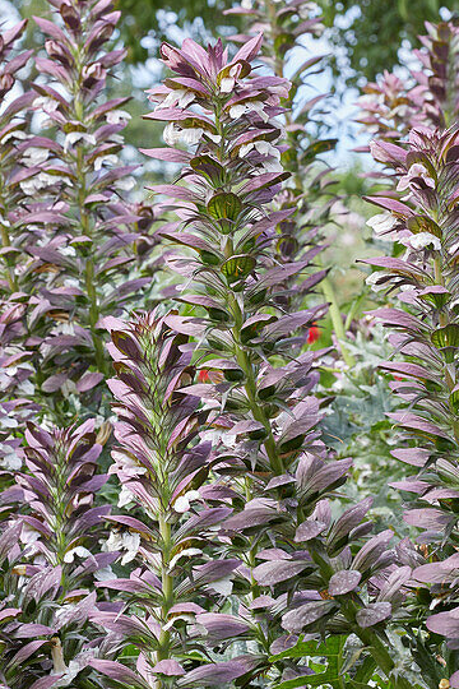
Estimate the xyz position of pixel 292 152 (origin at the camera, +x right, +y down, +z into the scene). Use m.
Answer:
(0.15, -0.47, 2.74)

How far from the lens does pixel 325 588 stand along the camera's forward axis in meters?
1.57

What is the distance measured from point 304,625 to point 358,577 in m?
0.10

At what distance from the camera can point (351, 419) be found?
8.67 ft

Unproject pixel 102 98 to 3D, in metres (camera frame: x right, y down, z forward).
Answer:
(-0.28, -0.54, 2.43)

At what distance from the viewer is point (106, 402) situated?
2.32 m

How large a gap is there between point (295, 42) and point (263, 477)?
1.50 metres

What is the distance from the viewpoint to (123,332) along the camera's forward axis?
1532 millimetres

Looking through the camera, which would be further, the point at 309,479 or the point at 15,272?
the point at 15,272

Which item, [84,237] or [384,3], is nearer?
[84,237]

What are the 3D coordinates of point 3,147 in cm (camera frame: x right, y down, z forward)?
(-49, -42, 234)

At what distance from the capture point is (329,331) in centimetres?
409

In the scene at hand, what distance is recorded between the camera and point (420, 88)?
8.70 feet

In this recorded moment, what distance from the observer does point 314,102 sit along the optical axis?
2838 mm

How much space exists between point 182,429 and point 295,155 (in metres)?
1.44

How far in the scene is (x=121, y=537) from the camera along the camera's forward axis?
1.59 meters

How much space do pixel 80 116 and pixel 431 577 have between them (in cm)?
130

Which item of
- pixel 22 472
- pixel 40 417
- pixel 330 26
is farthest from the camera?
pixel 330 26

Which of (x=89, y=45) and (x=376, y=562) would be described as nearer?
(x=376, y=562)

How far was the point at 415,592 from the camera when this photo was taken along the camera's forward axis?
173 cm

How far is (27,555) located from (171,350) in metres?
0.51

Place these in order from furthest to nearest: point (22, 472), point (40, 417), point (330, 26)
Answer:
point (330, 26), point (40, 417), point (22, 472)

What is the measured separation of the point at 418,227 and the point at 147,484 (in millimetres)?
534
